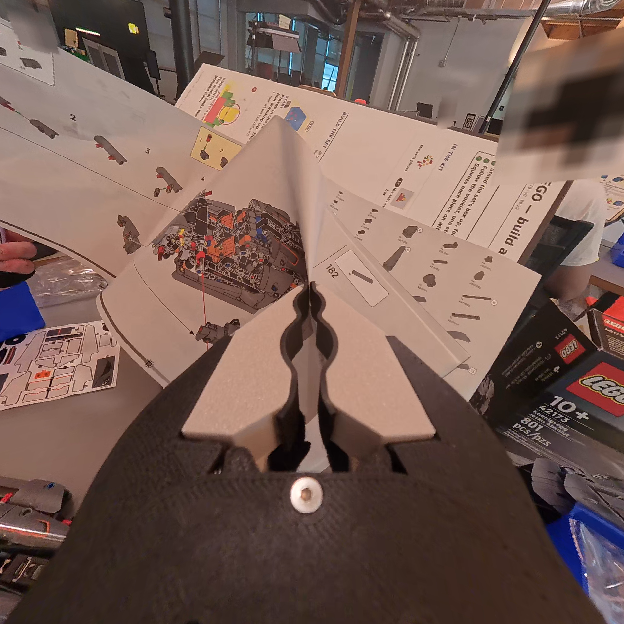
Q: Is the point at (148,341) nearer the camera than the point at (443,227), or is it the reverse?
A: the point at (148,341)
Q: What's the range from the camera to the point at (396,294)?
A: Roughly 224 millimetres from the viewpoint.
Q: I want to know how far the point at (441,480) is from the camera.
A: Close to 56 millimetres.
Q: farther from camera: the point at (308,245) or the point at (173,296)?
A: The farther one is the point at (173,296).
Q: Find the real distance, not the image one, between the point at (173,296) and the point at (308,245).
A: Around 113 millimetres, point to point.
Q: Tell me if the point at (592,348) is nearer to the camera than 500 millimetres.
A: yes
